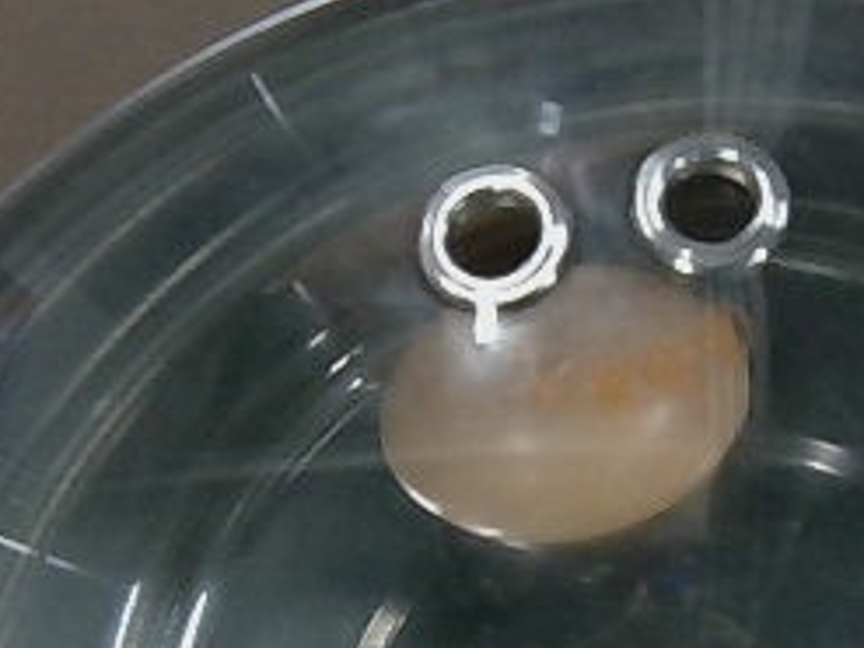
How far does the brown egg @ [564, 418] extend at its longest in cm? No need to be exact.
6 centimeters
